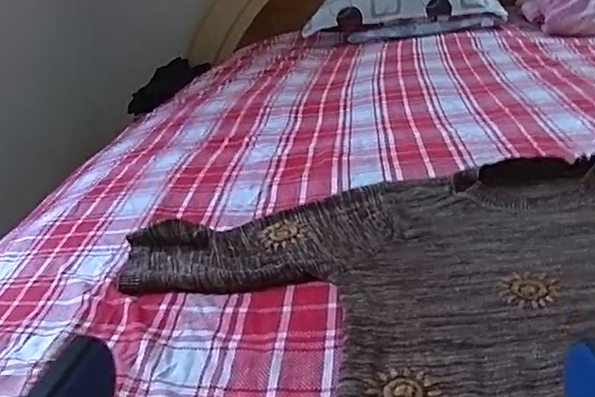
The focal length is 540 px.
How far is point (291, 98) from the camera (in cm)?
113.8
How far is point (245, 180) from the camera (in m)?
0.760
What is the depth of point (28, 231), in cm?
70.7
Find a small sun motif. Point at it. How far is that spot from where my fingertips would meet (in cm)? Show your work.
Where the fingertips would meet: at (335, 326), depth ≈ 13.1 cm
Small sun motif: at (398, 394), depth ≈ 35.2 cm
Ahead = object depth - fingertip depth = 35.2 - 13.1 = 22.1 cm
Right of the fingertips ≈ 4.3 cm
Down from the fingertips ≈ 10.9 cm
Distance = sqrt(ahead^2 + right^2 + down^2) = sqrt(22.1^2 + 4.3^2 + 10.9^2) = 25.0 cm
